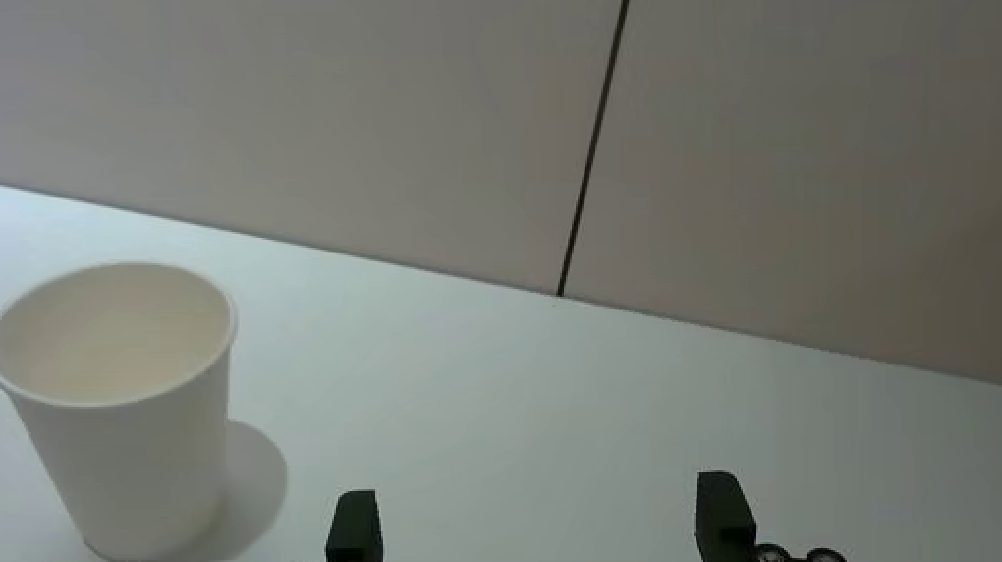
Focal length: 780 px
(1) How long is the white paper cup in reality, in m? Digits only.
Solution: 0.130
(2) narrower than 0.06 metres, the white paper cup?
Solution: no
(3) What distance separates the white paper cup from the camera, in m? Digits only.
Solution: 0.350
